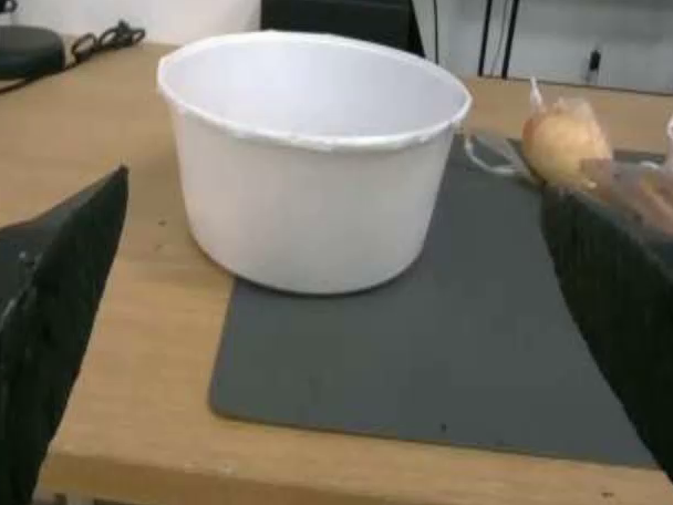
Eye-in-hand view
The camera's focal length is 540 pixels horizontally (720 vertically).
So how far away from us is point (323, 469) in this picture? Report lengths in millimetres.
~268mm
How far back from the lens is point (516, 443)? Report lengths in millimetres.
~290mm
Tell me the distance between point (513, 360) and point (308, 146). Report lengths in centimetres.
~15.8cm
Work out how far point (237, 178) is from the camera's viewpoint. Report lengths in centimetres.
~32.0cm
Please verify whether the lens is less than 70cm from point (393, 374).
yes
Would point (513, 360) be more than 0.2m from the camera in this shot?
yes
